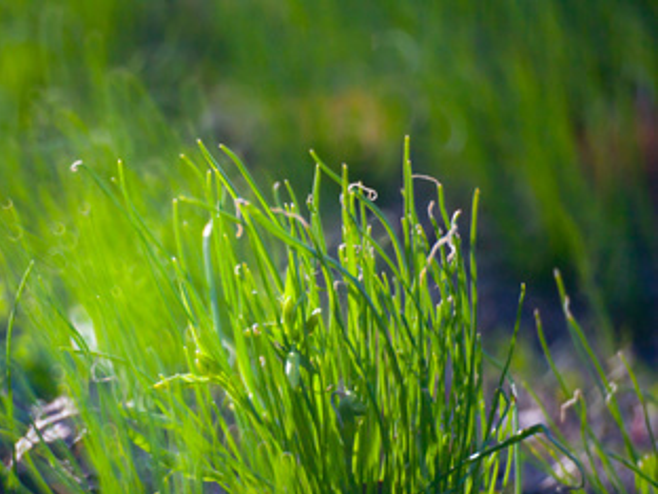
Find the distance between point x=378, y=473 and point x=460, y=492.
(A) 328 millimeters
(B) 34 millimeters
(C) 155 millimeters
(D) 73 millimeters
(B) 34 millimeters
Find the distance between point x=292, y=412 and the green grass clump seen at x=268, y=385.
19 millimeters
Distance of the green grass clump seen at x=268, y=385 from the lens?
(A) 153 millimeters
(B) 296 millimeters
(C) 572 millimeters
(C) 572 millimeters
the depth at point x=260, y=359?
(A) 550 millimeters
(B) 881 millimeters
(A) 550 millimeters
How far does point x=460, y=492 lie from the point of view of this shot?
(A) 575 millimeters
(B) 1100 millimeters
(A) 575 millimeters
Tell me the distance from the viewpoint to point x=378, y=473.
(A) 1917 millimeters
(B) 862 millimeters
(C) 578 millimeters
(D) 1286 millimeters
(C) 578 millimeters
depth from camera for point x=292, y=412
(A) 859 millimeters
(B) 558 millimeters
(B) 558 millimeters
